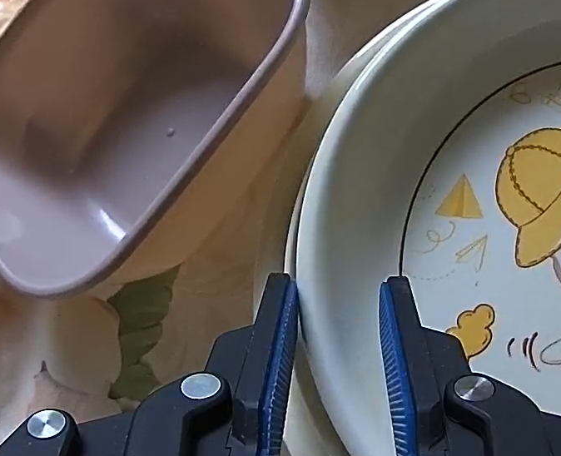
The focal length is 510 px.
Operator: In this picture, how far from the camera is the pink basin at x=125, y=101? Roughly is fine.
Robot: 23 centimetres
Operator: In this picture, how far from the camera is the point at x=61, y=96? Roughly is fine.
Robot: 22 centimetres
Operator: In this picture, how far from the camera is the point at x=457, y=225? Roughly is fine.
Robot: 14 centimetres
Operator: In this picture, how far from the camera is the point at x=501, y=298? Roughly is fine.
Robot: 13 centimetres
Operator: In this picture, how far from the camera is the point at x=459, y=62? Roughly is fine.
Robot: 14 centimetres
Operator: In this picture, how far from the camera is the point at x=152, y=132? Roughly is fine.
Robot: 22 centimetres
